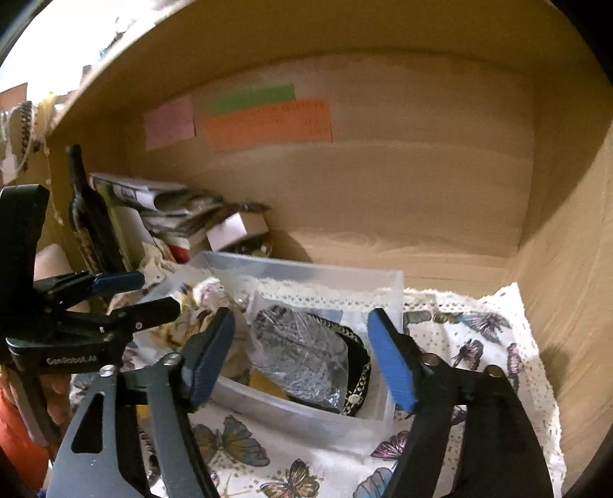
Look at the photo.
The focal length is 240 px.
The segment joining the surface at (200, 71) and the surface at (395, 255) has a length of 409 millimeters.
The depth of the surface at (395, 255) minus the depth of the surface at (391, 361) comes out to 273 millimeters.
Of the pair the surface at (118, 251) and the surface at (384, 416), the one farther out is the surface at (118, 251).
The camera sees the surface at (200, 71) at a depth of 236 millimeters.
